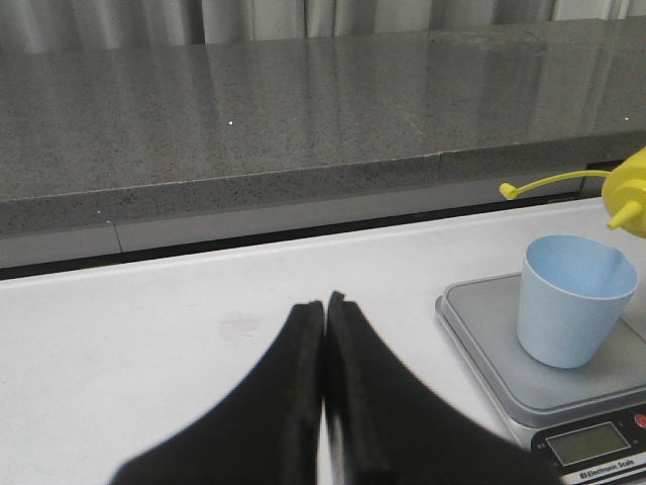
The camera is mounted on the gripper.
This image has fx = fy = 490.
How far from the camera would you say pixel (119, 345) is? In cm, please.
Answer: 46.1
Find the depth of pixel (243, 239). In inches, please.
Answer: 23.3
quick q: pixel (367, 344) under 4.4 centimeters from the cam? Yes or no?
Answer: No.
